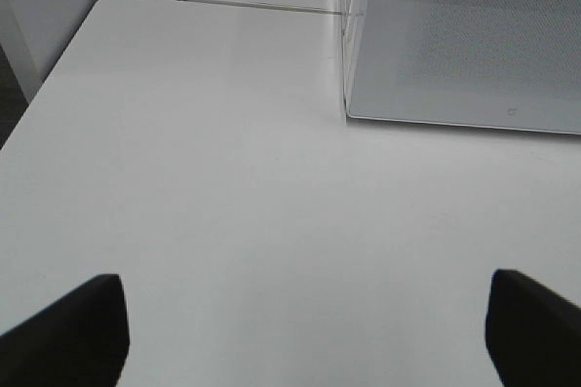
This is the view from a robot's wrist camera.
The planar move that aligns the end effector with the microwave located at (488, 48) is 17.1 centimeters right and 3.0 centimeters up.
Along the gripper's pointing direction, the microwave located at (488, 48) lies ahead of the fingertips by 36.1 centimeters.
